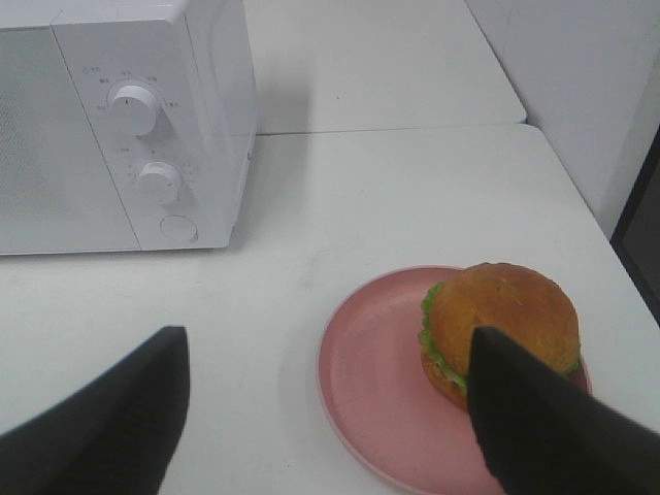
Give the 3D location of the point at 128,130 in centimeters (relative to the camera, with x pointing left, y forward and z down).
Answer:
(16.7, 42.9, -8.1)

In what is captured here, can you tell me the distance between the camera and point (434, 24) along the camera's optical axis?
100.5 centimetres

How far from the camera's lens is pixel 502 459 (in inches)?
4.08

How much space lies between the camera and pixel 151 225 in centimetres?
52.0

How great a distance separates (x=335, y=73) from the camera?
868 millimetres

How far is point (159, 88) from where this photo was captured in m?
0.421

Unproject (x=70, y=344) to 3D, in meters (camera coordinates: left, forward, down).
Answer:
(0.237, 0.475, 0.107)

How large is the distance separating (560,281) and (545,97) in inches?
12.00

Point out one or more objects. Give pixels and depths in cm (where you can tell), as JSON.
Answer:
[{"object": "white table", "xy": [391, 185], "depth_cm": 63.4}, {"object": "microwave", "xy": [125, 114], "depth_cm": 41.9}, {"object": "burger", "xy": [503, 325]}, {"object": "round pink plate", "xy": [367, 382], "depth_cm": 42.7}]

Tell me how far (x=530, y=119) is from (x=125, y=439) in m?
0.762

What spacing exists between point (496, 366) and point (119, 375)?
0.072m

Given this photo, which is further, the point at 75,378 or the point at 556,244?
the point at 556,244

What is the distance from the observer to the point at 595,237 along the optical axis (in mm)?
546

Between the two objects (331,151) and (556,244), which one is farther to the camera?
(331,151)

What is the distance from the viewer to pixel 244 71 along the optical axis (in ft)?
2.133

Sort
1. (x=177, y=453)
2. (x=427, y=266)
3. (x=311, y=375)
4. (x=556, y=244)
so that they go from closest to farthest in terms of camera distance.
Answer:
(x=177, y=453), (x=311, y=375), (x=427, y=266), (x=556, y=244)

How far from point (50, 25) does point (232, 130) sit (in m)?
0.213

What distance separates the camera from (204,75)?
0.464 metres
